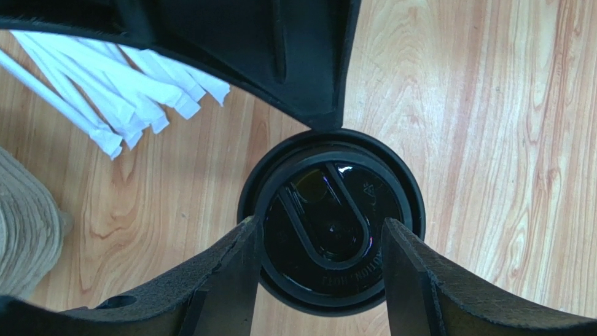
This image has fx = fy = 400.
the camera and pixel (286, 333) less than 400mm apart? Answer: Yes
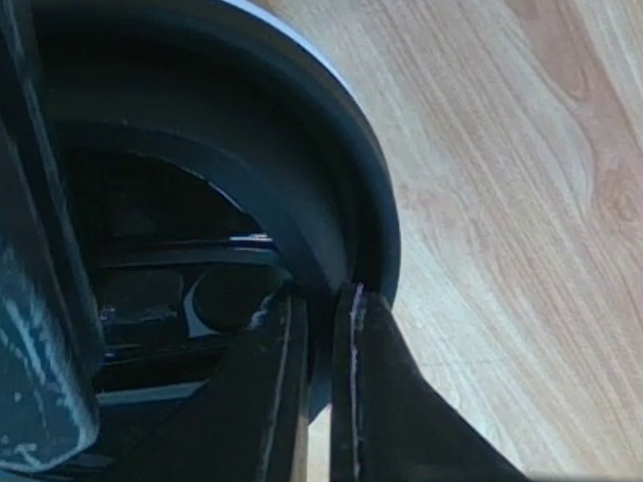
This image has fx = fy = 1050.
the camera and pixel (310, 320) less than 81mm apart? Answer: No
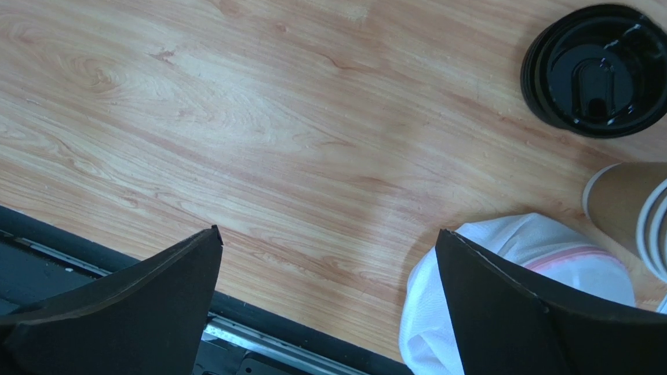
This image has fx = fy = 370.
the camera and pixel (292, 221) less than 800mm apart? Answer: Yes
